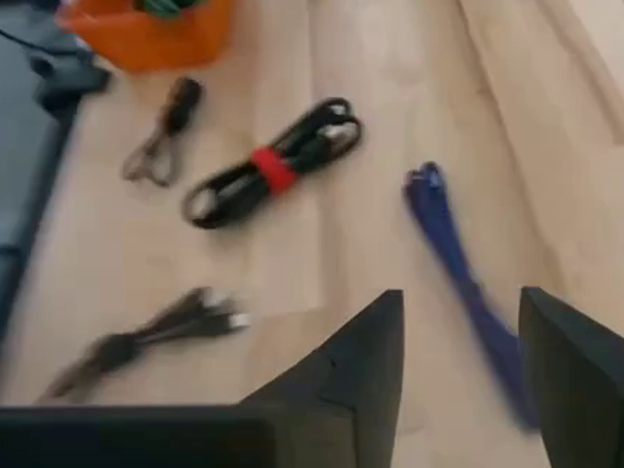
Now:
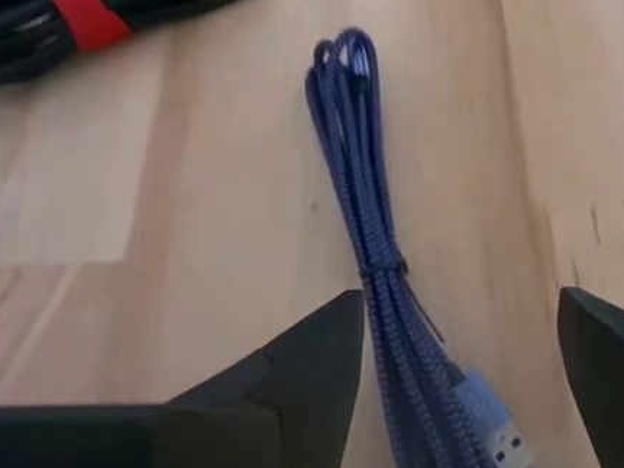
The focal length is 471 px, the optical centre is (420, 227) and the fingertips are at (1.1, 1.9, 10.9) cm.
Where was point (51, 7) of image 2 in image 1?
[256, 175]
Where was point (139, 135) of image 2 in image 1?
[314, 237]
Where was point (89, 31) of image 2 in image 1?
[276, 184]
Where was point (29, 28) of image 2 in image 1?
[239, 190]
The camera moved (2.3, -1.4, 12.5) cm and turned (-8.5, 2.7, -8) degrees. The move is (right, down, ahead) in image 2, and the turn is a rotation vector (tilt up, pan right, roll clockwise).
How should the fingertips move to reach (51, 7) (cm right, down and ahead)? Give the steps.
In image 1: (256, 175)
Lens distortion: small
Without the rotation = (256, 175) rotated by (8.5, -2.7, 8) degrees = (239, 76)
Shift in x = 239 - 51 = 188 px
Pixels from centre = 239 - 420 = -181 px
Depth = (focal length · move right - pixels from centre · move ahead) / shift = (471 · 2.3 - (-181) · 12.5) / 188 = (1083.3 - (-2262.5)) / 188 = 3345.8 / 188 = 17.8 cm
Right of the camera ≈ -14.1 cm
Down from the camera ≈ -8.4 cm
Offset = (right, down, depth) - fingertips = (-14.1, -8.4, 17.8) - (1.1, 1.9, 10.9) = (-15.2, -10.3, 6.9) cm
Between the fingers? no
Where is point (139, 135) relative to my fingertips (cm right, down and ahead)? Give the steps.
In image 1: (314, 237)
Lens distortion: small
Without the rotation = (314, 237) rotated by (8.5, -2.7, 8) degrees = (294, 150)
Shift in x = 294 - 139 = 155 px
Pixels from centre = 294 - 420 = -126 px
Depth = (focal length · move right - pixels from centre · move ahead) / shift = (471 · 2.3 - (-126) · 12.5) / 155 = (1083.3 - (-1575)) / 155 = 2658.3 / 155 = 17.2 cm
Right of the camera = (x - centre x) · depth / focal length = (139 - 420) · 17.2 / 471 = -10.3 cm
Down from the camera = (y - centre y) · depth / focal length = (135 - 227) · 17.2 / 471 = -3.4 cm
Offset = (right, down, depth) - fingertips = (-10.3, -3.4, 17.2) - (1.1, 1.9, 10.9) = (-11.4, -5.3, 6.3) cm
Between the fingers? no
